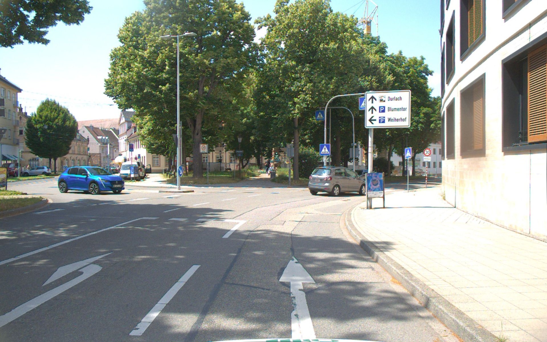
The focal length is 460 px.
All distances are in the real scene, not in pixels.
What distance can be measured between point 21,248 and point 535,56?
10839 mm

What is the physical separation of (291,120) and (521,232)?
33.9m

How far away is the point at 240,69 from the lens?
120 ft

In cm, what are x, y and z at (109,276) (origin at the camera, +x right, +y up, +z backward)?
(-239, -146, -652)

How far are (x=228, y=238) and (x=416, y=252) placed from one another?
4147 millimetres

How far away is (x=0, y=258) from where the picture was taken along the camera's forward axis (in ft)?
25.6

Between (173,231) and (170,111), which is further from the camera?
(170,111)

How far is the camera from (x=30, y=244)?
9082 millimetres

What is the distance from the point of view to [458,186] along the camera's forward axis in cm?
1617

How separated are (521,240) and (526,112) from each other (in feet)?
10.7

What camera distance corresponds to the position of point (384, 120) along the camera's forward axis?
16670mm

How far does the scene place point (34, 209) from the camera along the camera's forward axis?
15.6m

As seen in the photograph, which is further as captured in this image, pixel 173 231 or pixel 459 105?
pixel 459 105

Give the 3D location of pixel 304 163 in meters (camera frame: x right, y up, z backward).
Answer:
(2.73, 0.50, -47.03)

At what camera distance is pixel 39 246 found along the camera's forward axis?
8.86 metres

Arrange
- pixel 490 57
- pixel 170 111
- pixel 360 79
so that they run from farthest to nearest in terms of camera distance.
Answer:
pixel 360 79 > pixel 170 111 > pixel 490 57

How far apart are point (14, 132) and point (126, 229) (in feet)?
265

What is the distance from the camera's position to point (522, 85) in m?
10.6

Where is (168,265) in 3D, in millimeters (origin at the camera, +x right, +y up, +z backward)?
(-1744, -1470, -7333)

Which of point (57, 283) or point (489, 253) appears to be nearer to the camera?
point (57, 283)

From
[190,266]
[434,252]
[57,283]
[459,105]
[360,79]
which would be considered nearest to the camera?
[57,283]

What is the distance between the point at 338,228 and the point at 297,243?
262cm

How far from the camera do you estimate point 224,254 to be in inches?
321
